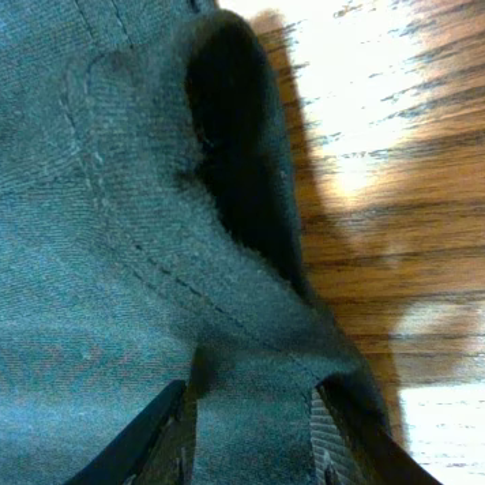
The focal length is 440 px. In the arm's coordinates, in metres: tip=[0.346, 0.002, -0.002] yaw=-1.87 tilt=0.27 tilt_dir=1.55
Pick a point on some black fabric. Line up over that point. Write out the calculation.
Black fabric: pixel (56, 141)
Spot straight below the gripper: (255, 396)
Error right in the picture ≈ -0.037 m
Error up in the picture ≈ 0.055 m
Picture right, in the arm's axes = (cos(yaw), sin(yaw)) = (cos(-1.87), sin(-1.87)) = (-0.295, -0.956)
Picture up, in the arm's axes = (-sin(yaw), cos(yaw)) = (0.956, -0.295)
Move = error right × picture right + error up × picture up = -0.037 × (-0.295, -0.956) + 0.055 × (0.956, -0.295) = (0.063, 0.019) m
Goal = tip + move = (0.346, 0.002) + (0.063, 0.019) = (0.409, 0.021) m
Distance to move = √(0.063² + 0.019²) = 0.066 m
Lined up before the move (within 0.02 m)? 0.066 ≥ 0.02, so no
